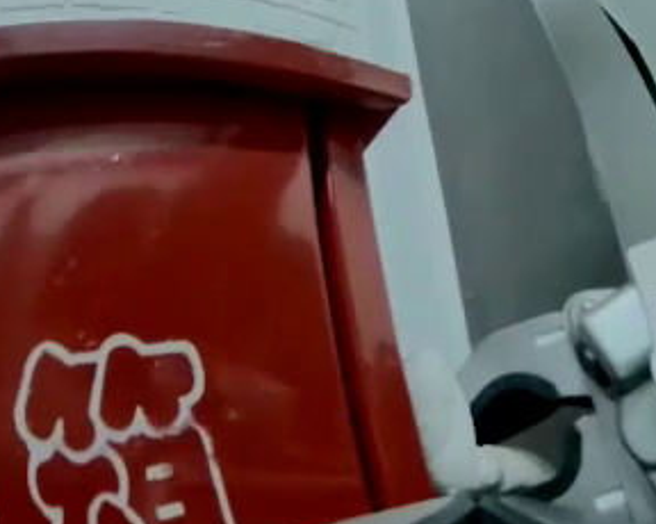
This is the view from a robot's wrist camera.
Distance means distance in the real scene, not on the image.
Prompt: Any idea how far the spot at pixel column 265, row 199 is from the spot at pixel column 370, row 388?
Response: 2.8 in

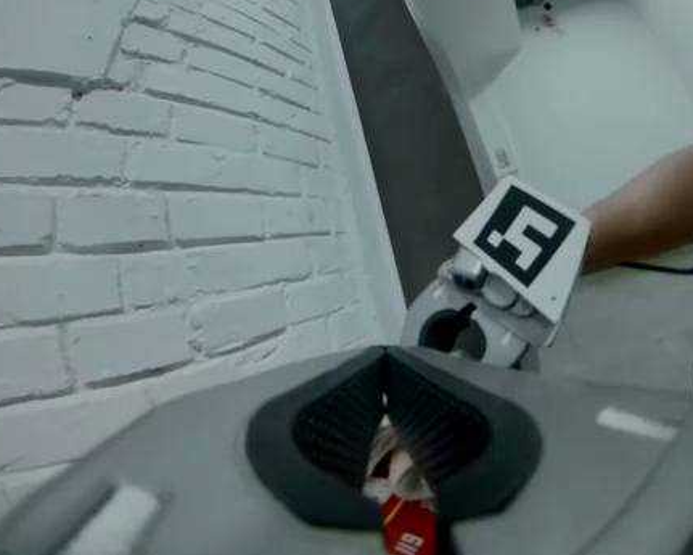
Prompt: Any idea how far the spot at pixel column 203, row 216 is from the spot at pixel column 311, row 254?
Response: 6.5 in

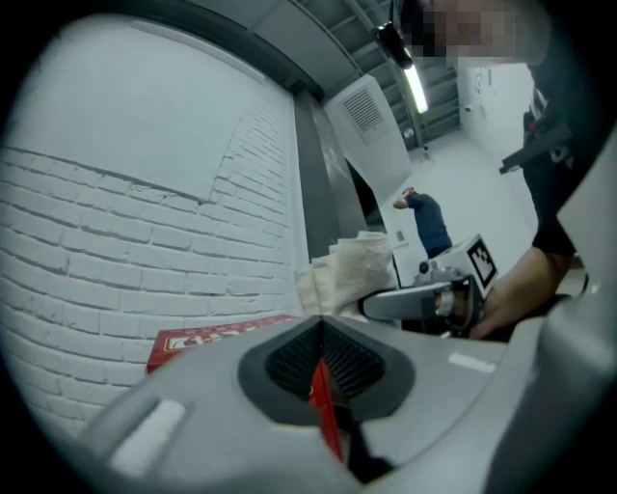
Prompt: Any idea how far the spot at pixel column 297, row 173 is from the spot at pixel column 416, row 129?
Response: 123.5 in

